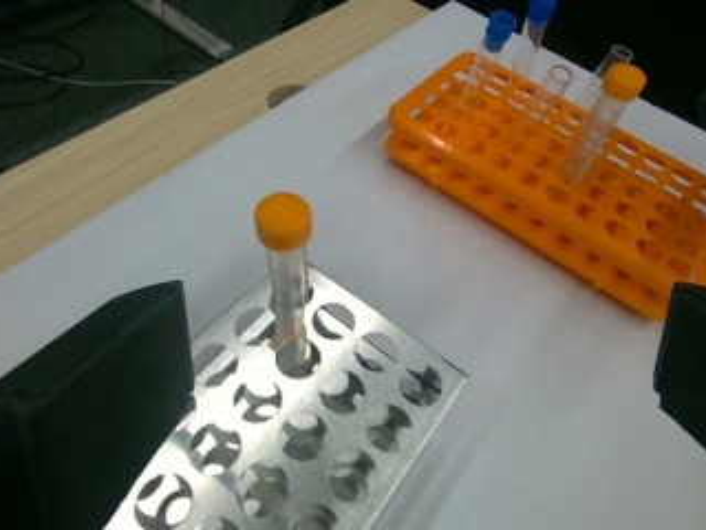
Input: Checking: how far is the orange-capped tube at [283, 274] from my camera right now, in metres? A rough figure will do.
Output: 0.20
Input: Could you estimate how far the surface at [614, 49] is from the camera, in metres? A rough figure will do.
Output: 0.30
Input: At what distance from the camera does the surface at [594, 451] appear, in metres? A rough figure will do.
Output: 0.27
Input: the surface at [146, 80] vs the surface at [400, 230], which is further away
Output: surface at [146, 80]
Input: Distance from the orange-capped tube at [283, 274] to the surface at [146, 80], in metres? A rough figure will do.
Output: 1.45
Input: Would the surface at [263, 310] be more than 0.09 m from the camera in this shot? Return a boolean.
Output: true
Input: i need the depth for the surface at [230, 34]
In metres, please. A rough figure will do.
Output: 1.61
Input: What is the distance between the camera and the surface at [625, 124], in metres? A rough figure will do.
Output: 0.44
